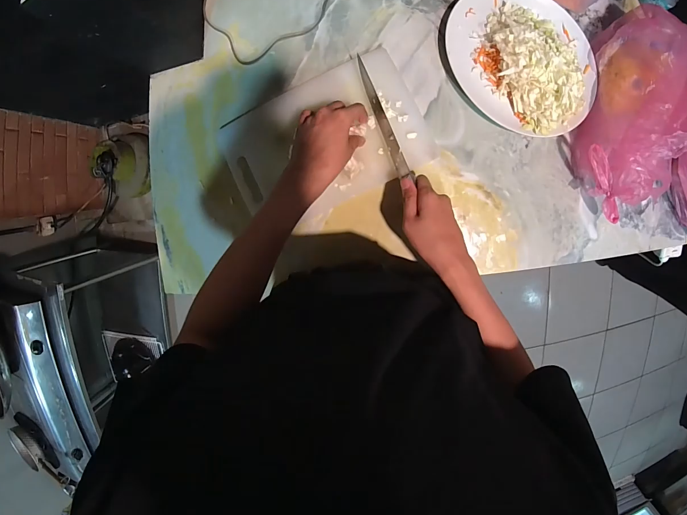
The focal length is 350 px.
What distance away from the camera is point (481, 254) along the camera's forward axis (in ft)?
1.675

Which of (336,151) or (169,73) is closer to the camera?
(336,151)

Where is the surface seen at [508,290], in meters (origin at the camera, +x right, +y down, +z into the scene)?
(0.737, 0.156, 1.439)

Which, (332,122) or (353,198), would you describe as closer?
(332,122)

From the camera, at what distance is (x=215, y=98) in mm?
494

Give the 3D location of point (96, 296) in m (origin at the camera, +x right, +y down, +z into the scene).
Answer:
(-1.298, 0.229, 1.488)

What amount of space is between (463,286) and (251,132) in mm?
376

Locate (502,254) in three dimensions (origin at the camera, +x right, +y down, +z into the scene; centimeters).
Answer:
(25.0, -0.1, 50.9)

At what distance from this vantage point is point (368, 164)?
495 millimetres

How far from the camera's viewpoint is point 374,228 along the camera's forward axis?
1.685 ft

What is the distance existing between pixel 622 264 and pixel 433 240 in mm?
1259

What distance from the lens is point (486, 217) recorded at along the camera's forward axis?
1.635 ft

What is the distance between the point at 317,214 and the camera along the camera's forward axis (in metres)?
0.524

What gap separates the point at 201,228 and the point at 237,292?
8.24 inches

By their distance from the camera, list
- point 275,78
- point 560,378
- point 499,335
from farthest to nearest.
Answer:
point 275,78 → point 499,335 → point 560,378

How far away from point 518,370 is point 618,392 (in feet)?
6.550

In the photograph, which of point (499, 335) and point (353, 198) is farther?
point (353, 198)

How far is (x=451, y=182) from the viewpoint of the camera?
1.623 ft

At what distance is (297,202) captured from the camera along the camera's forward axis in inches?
15.01

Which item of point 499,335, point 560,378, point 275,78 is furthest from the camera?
point 275,78

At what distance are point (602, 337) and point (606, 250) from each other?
140.9cm

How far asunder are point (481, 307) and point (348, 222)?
23.1 centimetres

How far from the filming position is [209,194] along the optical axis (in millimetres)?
526
